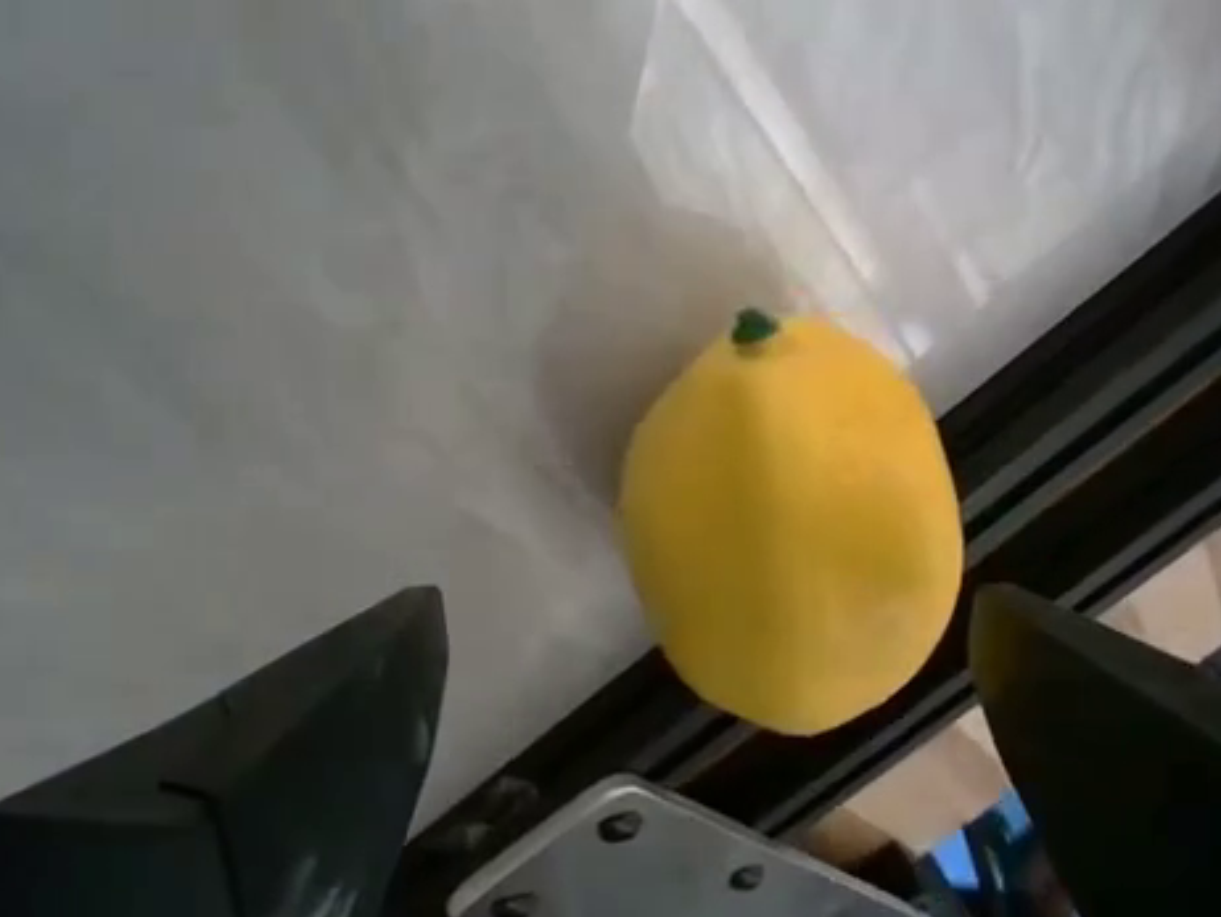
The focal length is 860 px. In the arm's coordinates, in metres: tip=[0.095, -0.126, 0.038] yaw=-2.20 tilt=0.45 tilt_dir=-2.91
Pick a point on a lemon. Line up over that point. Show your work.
Lemon: at (791, 524)
Going straight down, the gripper lands at: (709, 627)
Offset right in the image ≈ 0.008 m
Offset up in the image ≈ 0.016 m
Image right, in the arm's axes = (cos(yaw), sin(yaw)) = (cos(-2.20), sin(-2.20)) = (-0.589, -0.808)
Image up, in the arm's axes = (-sin(yaw), cos(yaw)) = (0.808, -0.589)
Move = offset right × image right + offset up × image up = 0.008 × (-0.589, -0.808) + 0.016 × (0.808, -0.589) = (0.008, -0.016) m
New position = tip + move = (0.095, -0.126) + (0.008, -0.016) = (0.103, -0.142) m
Distance to move = √(0.008² + (-0.016)²) = 0.018 m
Lined up already (within 0.02 m)? 0.018 < 0.02, so yes
